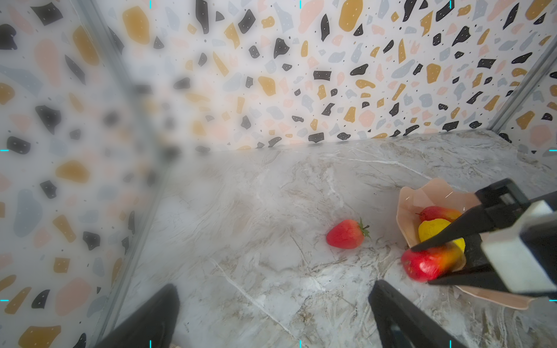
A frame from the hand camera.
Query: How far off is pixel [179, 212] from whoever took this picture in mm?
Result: Roughly 487 millimetres
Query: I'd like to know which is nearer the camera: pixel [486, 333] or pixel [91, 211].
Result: Pixel [486, 333]
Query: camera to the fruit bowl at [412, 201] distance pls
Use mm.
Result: Roughly 453 millimetres
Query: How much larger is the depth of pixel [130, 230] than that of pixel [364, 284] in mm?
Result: Roughly 122 millimetres
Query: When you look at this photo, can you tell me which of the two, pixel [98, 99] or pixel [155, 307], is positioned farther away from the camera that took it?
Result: Pixel [98, 99]
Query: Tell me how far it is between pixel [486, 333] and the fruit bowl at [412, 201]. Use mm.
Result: Roughly 230 millimetres
